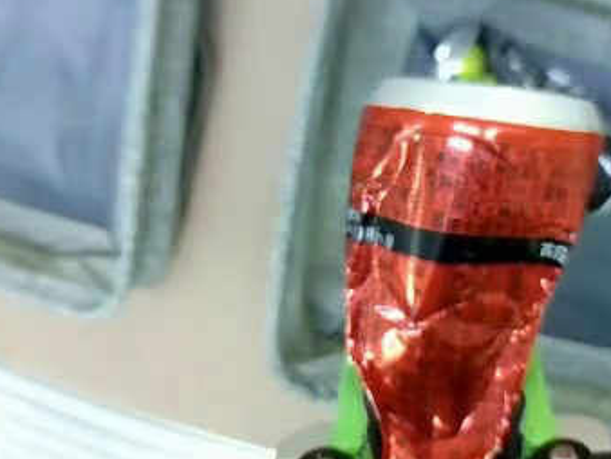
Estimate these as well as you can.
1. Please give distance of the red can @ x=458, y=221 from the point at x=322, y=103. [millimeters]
213 mm
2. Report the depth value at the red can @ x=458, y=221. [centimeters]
10.8 cm
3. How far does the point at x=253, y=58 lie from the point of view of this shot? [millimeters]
365 mm
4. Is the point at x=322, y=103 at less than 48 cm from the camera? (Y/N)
Y
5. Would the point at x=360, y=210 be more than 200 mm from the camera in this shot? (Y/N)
N
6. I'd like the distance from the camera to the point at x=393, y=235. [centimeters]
11.4 cm
